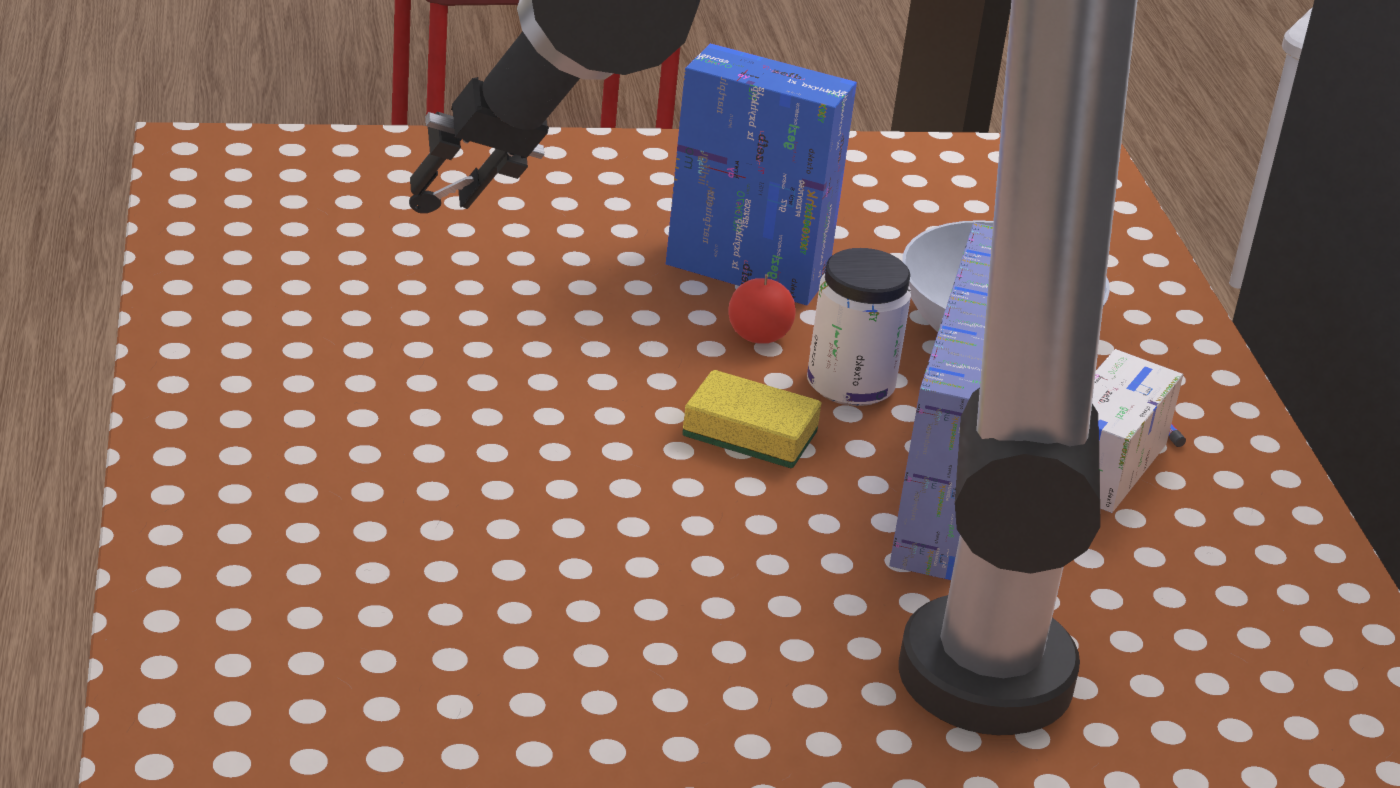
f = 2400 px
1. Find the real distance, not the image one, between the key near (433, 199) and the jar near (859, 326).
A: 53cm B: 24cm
A
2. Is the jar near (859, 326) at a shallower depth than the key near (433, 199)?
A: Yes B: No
B
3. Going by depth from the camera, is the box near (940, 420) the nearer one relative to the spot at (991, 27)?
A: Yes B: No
A
